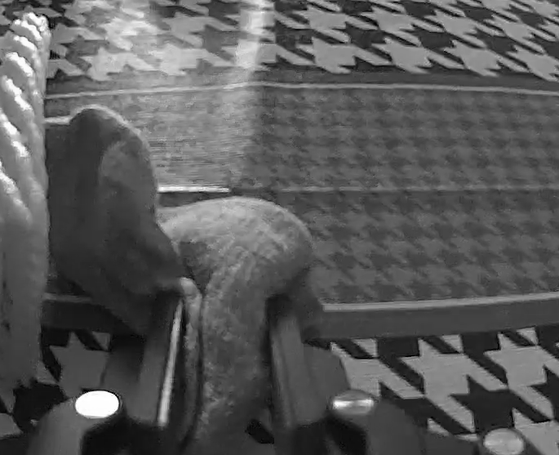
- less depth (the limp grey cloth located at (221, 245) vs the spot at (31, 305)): The spot at (31, 305).
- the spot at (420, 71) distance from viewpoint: 21.0 centimetres.
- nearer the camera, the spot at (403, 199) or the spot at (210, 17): The spot at (403, 199).
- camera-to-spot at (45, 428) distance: 6.9 centimetres.
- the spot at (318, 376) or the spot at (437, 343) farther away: The spot at (437, 343).
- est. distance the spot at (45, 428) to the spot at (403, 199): 12.9 centimetres.
